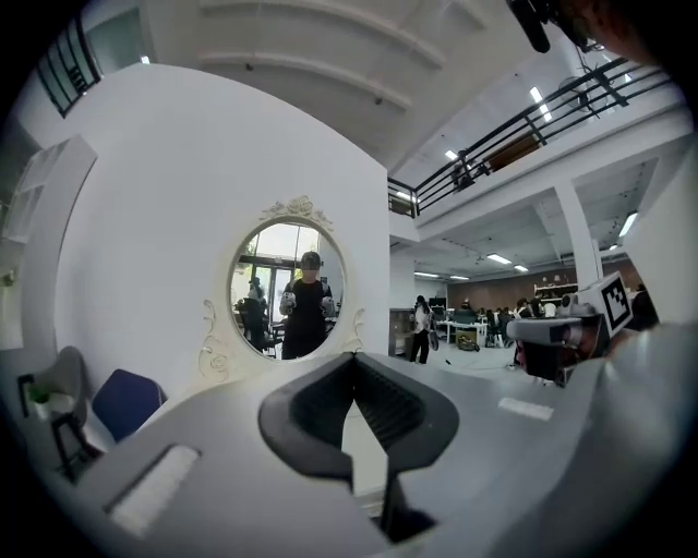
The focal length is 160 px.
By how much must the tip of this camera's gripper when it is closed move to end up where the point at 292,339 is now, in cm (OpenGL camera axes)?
(-22.9, -18.3, -46.1)

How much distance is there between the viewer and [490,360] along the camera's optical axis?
3.193 meters

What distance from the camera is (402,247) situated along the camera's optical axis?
4007 mm

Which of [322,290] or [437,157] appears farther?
[437,157]

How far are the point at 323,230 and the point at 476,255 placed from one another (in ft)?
16.348

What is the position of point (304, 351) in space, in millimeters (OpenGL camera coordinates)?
(-179, -286, -578)

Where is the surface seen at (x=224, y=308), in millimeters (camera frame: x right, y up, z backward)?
(-438, -112, -476)

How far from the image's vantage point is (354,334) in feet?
2.127

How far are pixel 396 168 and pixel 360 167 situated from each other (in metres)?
4.029

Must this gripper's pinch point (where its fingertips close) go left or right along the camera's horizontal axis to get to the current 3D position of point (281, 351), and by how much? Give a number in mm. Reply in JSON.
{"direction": "left", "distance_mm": 265}

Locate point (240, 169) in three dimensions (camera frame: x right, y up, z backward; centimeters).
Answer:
(-47.4, 45.5, -54.8)

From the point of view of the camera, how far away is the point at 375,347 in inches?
27.13

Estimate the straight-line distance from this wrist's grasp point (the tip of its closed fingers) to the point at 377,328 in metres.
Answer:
0.637

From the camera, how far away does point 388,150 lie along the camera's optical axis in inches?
139.26

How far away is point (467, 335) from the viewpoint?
182.58 inches

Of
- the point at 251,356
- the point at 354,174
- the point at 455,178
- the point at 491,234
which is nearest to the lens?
the point at 251,356

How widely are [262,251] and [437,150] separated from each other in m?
4.780

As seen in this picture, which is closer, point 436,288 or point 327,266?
point 327,266

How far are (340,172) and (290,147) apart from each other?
0.279 metres

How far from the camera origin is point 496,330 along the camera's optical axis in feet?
14.300

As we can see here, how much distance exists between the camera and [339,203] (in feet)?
2.335

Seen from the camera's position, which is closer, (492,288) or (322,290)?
(322,290)

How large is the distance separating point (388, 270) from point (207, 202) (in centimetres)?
84.5

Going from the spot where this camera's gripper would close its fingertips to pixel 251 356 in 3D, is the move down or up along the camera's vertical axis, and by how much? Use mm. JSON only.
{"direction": "down", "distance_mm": 227}

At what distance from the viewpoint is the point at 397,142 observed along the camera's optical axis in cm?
325.0

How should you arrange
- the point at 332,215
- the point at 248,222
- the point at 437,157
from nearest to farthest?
the point at 248,222 < the point at 332,215 < the point at 437,157

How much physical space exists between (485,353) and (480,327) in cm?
102.3
